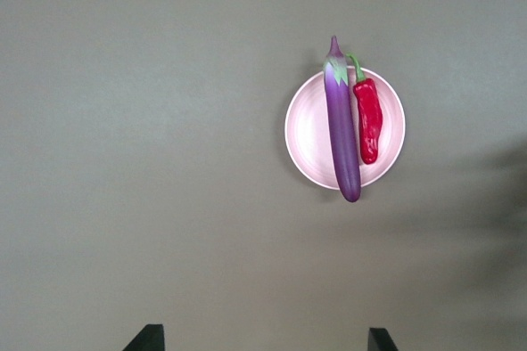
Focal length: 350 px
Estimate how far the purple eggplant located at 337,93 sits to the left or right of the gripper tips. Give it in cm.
Approximately 8.4 centimetres right.
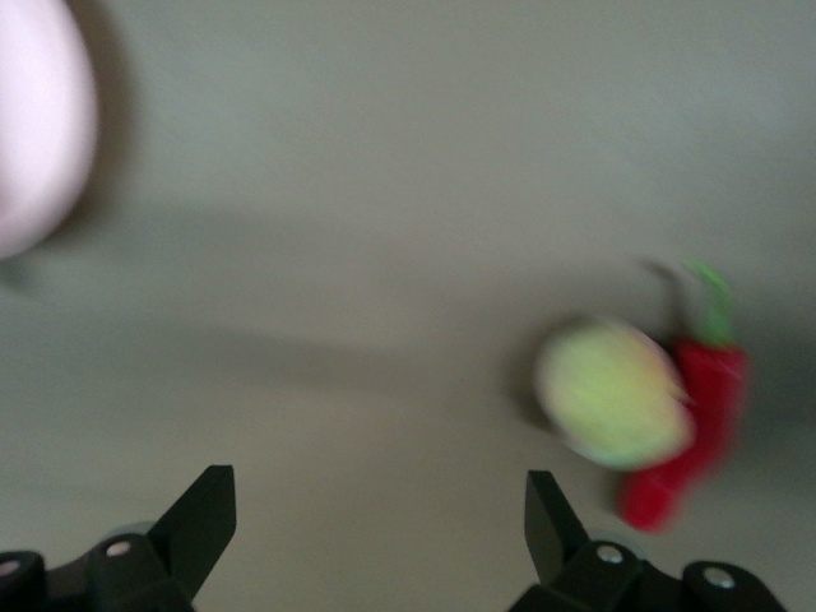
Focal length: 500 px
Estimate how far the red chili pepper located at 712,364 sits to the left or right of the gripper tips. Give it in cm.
Approximately 17.7 centimetres right.
